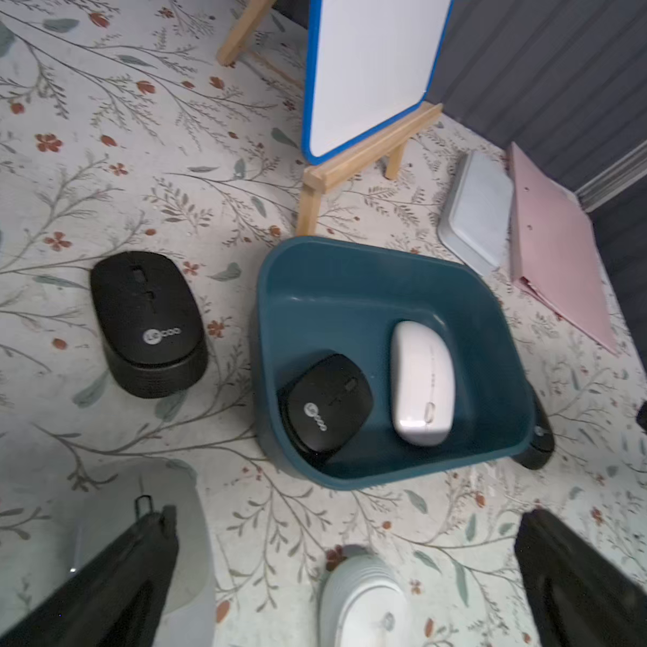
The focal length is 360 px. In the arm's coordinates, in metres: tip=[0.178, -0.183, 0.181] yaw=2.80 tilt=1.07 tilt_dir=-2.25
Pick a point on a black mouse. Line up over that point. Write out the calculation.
Black mouse: at (150, 319)
Where the gripper would land: (213, 534)
Gap right in the picture: about -0.057 m
Gap up in the picture: about 0.108 m
Picture right, in the arm's axes = (cos(yaw), sin(yaw)) = (cos(2.80), sin(2.80)) = (-0.942, 0.335)
Picture up, in the arm's axes = (-sin(yaw), cos(yaw)) = (-0.335, -0.942)
Move = gap right * picture right + gap up * picture up = -0.057 * (-0.942, 0.335) + 0.108 * (-0.335, -0.942) = (0.018, -0.121) m
Goal = tip + move = (0.178, -0.183) + (0.018, -0.121) = (0.196, -0.304) m
Length of the move = sqrt(0.018^2 + (-0.121)^2) = 0.122 m
Lined up to begin with (within 0.02 m)? 0.122 >= 0.02, so no
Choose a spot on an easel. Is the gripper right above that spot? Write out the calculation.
Easel: at (322, 176)
Where the gripper would land: (213, 534)
Gap right in the picture: about 0.028 m
Gap up in the picture: about 0.218 m
Picture right, in the arm's axes = (cos(yaw), sin(yaw)) = (cos(2.80), sin(2.80)) = (-0.942, 0.335)
Picture up, in the arm's axes = (-sin(yaw), cos(yaw)) = (-0.335, -0.942)
Move = gap right * picture right + gap up * picture up = 0.028 * (-0.942, 0.335) + 0.218 * (-0.335, -0.942) = (-0.099, -0.196) m
Goal = tip + move = (0.178, -0.183) + (-0.099, -0.196) = (0.079, -0.379) m
Length of the move = sqrt((-0.099)^2 + (-0.196)^2) = 0.220 m
Lined up (within 0.02 m)? 0.220 >= 0.02, so no
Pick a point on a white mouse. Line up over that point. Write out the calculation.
White mouse: at (419, 362)
Where the gripper would land: (213, 534)
Gap right in the picture: about 0.152 m
Gap up in the picture: about 0.122 m
Picture right, in the arm's axes = (cos(yaw), sin(yaw)) = (cos(2.80), sin(2.80)) = (-0.942, 0.335)
Picture up, in the arm's axes = (-sin(yaw), cos(yaw)) = (-0.335, -0.942)
Move = gap right * picture right + gap up * picture up = 0.152 * (-0.942, 0.335) + 0.122 * (-0.335, -0.942) = (-0.184, -0.064) m
Goal = tip + move = (0.178, -0.183) + (-0.184, -0.064) = (-0.006, -0.247) m
Length of the move = sqrt((-0.184)^2 + (-0.064)^2) = 0.195 m
Lined up to begin with (within 0.02 m)? 0.195 >= 0.02, so no
